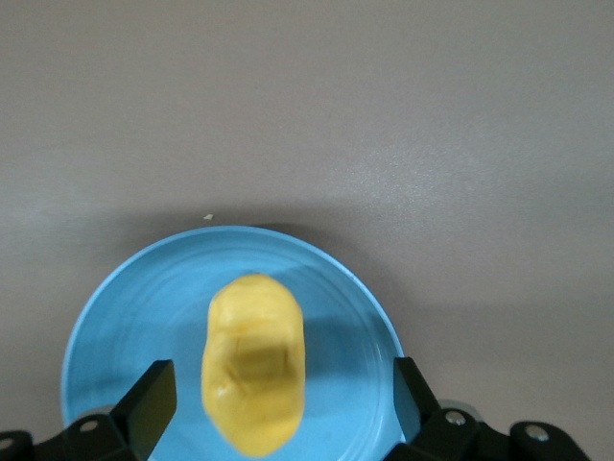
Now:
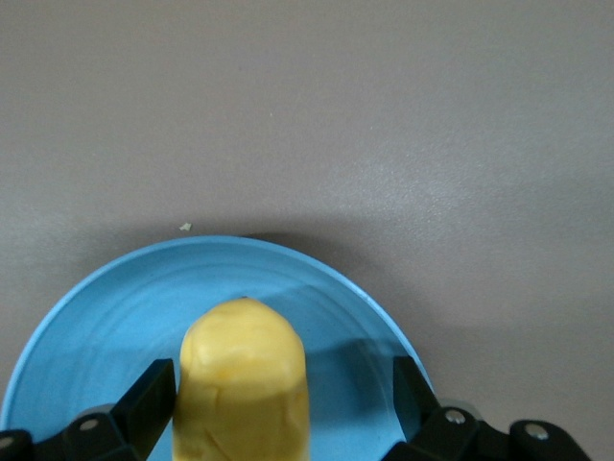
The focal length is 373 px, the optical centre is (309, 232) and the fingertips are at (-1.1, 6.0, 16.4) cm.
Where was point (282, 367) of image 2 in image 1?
[285, 324]
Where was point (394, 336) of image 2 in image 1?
[374, 309]
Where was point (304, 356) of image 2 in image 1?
[302, 319]
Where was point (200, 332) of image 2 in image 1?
[224, 297]
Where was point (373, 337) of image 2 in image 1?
[359, 310]
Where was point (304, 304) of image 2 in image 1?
[303, 281]
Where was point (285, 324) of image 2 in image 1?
[289, 293]
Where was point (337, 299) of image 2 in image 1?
[330, 278]
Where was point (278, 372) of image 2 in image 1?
[283, 327]
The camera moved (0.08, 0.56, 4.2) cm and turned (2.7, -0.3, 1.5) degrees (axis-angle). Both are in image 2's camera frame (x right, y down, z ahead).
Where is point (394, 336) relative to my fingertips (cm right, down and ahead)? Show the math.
Same point in image 1: (374, 309)
Lens distortion: small, but the shift is too small to rely on once the turn is undone
Depth by eye: about 16.2 cm
Right of the camera = (x - centre x) * depth / focal length = (394 - 309) * 16.2 / 373 = 3.7 cm
Down from the camera = (y - centre y) * depth / focal length = (336 - 232) * 16.2 / 373 = 4.5 cm
From the fingertips = (right, down, depth) - fingertips = (3.7, 4.5, 16.2) - (-1.1, 6.0, 16.4) = (4.8, -1.5, -0.2) cm
Between the fingers? maybe
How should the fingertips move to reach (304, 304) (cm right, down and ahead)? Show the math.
Same point in image 1: (303, 281)
Lens distortion: small
Corrected for the turn = (303, 281) rotated by (-2.7, 0.3, -1.5) degrees = (306, 299)
Parallax in y = 299 - 304 = -5 px, too small to triangulate
Depth by eye: about 17.2 cm
Right of the camera = (x - centre x) * depth / focal length = (304 - 309) * 17.2 / 373 = -0.2 cm
Down from the camera = (y - centre y) * depth / focal length = (304 - 232) * 17.2 / 373 = 3.3 cm
From the fingertips = (right, down, depth) - fingertips = (-0.2, 3.3, 17.2) - (-1.1, 6.0, 16.4) = (0.9, -2.7, 0.8) cm
Between the fingers? no
